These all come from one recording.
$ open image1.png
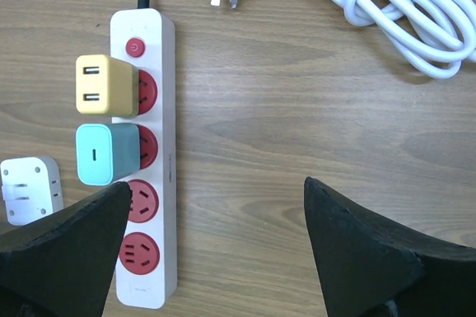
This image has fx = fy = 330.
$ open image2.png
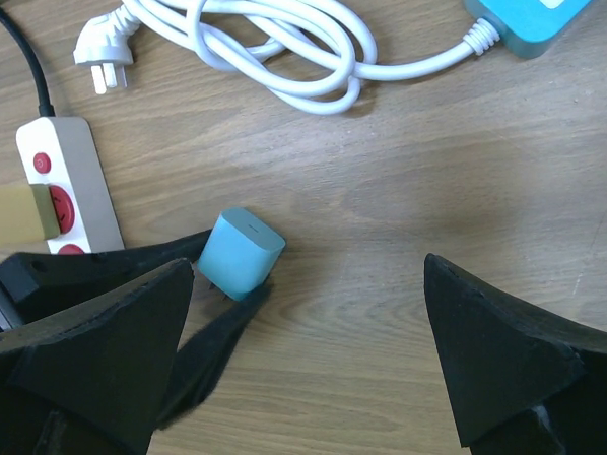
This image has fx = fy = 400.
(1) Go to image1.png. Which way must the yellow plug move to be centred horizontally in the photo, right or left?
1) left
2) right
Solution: 2) right
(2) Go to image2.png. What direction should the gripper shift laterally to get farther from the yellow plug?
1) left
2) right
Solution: 2) right
